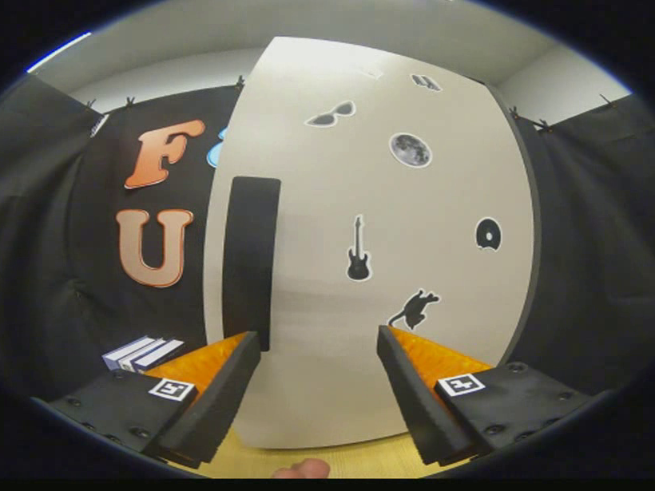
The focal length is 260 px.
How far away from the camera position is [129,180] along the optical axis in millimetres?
750

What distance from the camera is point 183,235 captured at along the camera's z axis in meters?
0.790

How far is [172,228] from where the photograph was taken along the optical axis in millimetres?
778

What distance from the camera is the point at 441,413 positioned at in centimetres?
6.6

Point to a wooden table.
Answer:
(359, 461)

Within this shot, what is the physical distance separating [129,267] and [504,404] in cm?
104.3

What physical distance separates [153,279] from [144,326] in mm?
224

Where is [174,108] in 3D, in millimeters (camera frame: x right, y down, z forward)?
(-621, -649, 800)

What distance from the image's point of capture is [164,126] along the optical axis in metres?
0.791

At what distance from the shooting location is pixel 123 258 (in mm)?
743

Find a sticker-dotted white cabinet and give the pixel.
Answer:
(391, 187)

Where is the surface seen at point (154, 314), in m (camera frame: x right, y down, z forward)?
(-0.626, 0.289, 0.772)

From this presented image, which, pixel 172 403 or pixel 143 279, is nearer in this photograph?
pixel 172 403

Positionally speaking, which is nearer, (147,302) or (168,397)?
(168,397)

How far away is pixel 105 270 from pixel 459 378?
1.112m

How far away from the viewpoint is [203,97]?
82.4 centimetres

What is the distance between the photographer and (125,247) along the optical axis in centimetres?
74.5
